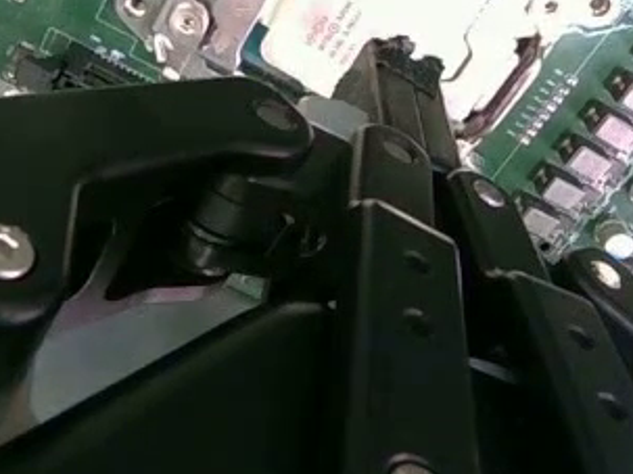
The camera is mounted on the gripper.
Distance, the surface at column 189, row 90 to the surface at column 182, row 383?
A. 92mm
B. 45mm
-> B.
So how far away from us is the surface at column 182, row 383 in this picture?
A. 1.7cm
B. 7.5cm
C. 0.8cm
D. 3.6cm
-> B.
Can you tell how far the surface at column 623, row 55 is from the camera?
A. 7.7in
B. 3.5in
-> A.
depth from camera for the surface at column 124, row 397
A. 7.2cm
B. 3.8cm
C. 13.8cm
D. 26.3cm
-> A.
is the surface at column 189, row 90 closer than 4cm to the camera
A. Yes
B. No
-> B.
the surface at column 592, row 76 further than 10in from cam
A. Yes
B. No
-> B.
